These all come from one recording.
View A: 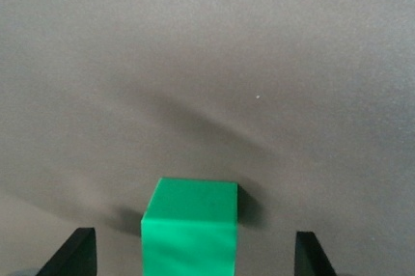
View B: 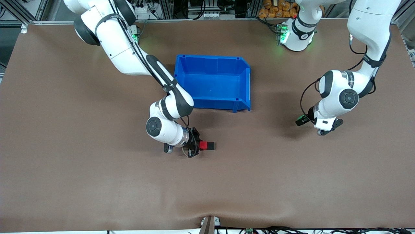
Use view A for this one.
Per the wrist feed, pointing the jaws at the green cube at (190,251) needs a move up.
